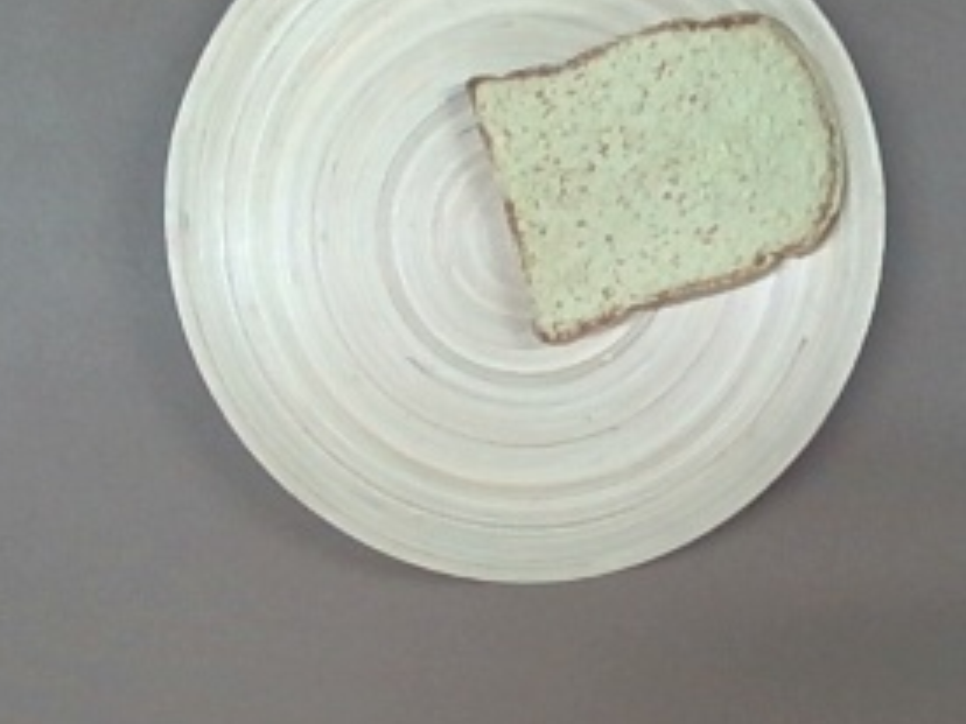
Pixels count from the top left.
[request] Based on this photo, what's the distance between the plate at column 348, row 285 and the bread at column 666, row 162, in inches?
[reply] 5.8 in
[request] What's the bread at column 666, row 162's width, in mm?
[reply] 141 mm
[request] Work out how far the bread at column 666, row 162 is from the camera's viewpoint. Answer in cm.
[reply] 57.0 cm
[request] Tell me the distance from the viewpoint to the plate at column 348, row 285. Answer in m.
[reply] 0.597 m
